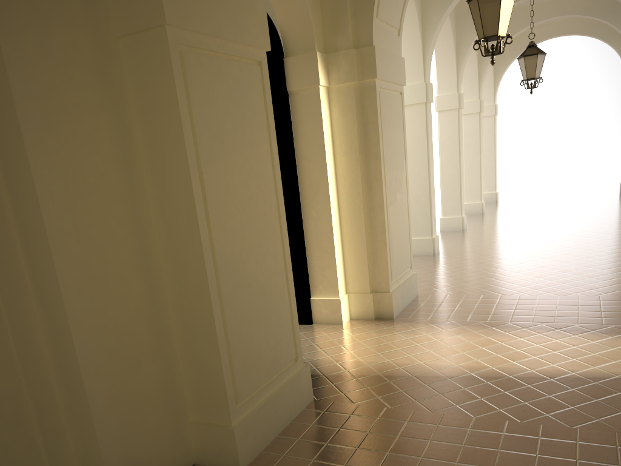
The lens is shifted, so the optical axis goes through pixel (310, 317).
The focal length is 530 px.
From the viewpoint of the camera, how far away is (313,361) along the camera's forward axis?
707 cm

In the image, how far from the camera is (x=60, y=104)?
11.5ft

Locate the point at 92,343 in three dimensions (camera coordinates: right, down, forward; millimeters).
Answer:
(-1565, 182, 3812)

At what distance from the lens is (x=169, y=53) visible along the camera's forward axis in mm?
3796

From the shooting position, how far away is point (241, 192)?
15.2ft

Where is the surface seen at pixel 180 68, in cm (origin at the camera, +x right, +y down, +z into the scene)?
(-95, -183, 389)

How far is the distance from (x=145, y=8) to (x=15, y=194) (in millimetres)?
1590

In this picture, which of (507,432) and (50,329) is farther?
(507,432)

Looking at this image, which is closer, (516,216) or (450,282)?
(450,282)

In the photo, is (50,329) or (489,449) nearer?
(50,329)

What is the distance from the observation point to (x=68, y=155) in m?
3.59

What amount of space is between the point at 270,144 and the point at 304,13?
3295 mm

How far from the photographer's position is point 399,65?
8414 mm

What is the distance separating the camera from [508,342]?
22.9 feet

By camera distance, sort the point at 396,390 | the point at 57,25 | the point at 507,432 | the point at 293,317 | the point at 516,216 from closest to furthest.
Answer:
the point at 57,25, the point at 507,432, the point at 293,317, the point at 396,390, the point at 516,216

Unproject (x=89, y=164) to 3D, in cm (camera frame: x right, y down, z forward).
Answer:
(-156, -108, 374)

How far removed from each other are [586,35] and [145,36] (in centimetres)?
2172

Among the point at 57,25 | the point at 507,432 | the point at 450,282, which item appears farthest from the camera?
the point at 450,282

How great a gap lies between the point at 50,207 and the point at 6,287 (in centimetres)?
62

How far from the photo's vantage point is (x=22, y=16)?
3264mm

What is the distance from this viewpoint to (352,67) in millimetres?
7530

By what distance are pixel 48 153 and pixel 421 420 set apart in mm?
3909

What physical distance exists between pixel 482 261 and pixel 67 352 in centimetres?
1002
